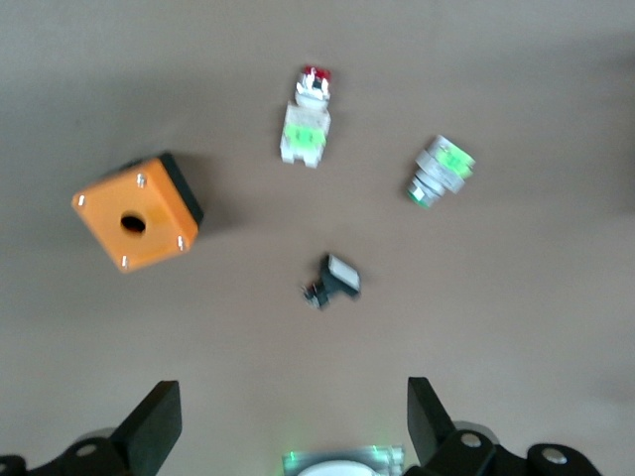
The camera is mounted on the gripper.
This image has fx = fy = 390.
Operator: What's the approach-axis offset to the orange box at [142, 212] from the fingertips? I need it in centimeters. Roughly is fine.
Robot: 17
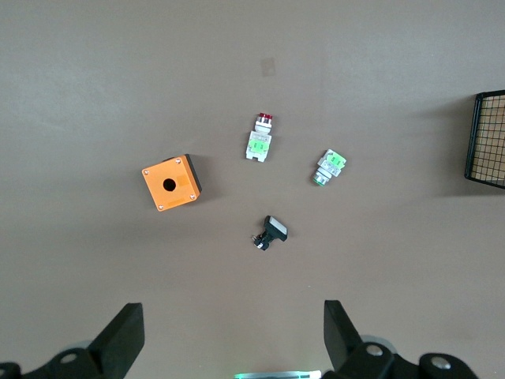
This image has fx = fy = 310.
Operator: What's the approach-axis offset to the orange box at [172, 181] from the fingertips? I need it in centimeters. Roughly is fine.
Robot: 37
